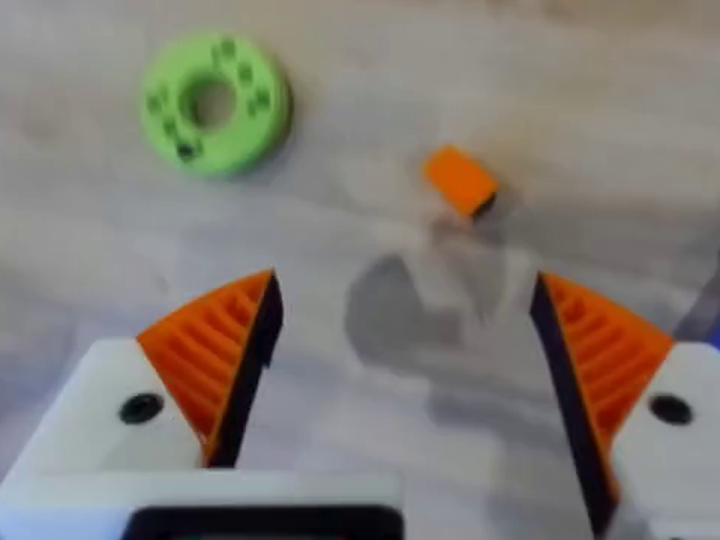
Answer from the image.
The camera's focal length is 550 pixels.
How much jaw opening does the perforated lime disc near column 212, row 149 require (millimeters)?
92 mm.

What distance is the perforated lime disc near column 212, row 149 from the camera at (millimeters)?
327 mm.

